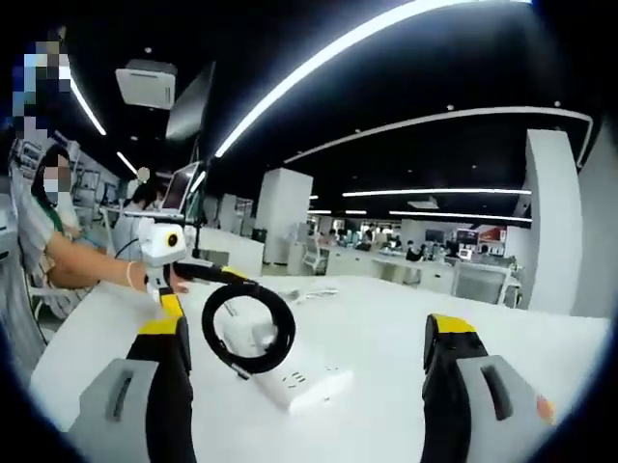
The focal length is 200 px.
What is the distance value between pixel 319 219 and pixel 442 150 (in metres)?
3.57

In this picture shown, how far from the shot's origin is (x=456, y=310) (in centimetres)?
51.8

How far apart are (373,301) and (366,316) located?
155mm

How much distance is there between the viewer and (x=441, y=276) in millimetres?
1761

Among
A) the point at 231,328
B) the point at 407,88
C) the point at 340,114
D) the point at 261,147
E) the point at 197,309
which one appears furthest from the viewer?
the point at 261,147

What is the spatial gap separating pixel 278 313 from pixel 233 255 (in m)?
2.08

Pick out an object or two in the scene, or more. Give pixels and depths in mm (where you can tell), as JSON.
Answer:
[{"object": "strip", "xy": [301, 384], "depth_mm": 165}, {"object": "person", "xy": [43, 231]}]

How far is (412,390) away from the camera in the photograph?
181mm

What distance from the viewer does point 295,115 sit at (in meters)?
2.96

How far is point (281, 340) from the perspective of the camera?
180 mm

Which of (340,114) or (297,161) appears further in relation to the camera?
(297,161)

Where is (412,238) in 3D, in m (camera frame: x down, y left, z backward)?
(0.203, -2.663, -4.670)

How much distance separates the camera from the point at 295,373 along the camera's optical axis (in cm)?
18.1

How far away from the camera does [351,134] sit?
308.8 cm

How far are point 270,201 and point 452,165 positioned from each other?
161.64 inches

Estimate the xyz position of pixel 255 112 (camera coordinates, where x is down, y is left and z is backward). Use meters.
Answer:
(-1.774, 0.778, -2.611)

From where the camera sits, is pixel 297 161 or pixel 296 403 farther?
pixel 297 161

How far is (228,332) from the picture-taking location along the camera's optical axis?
277mm
